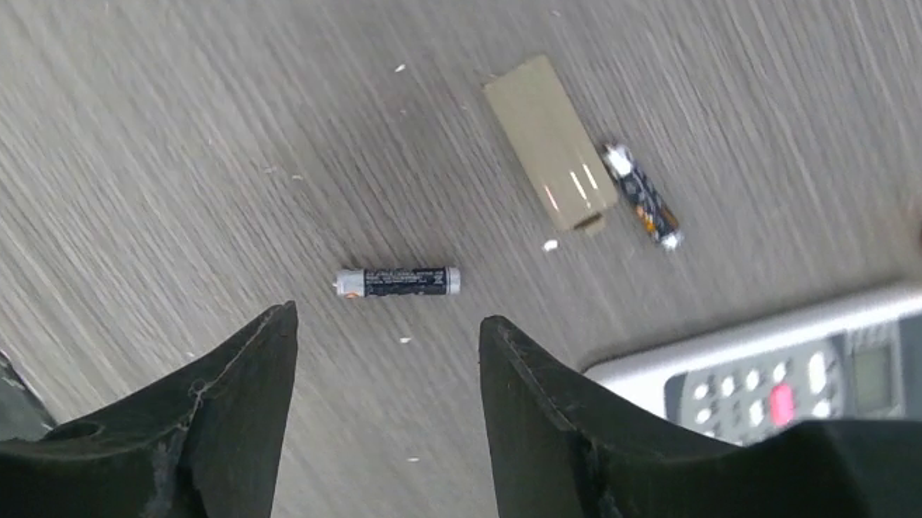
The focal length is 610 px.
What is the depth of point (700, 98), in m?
0.207
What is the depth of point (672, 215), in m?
0.216
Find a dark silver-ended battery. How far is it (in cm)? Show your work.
Position in the image: (404, 280)
Edges: (334, 283), (459, 281)
Apparent size = sqrt((459 - 334)^2 + (283 - 281)^2) = 125 px
Actual size ≈ 4.3 cm
Distance from the camera = focal length * actual size / apparent size = 610 * 4.3 / 125 = 21.0 cm
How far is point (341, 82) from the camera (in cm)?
20.0
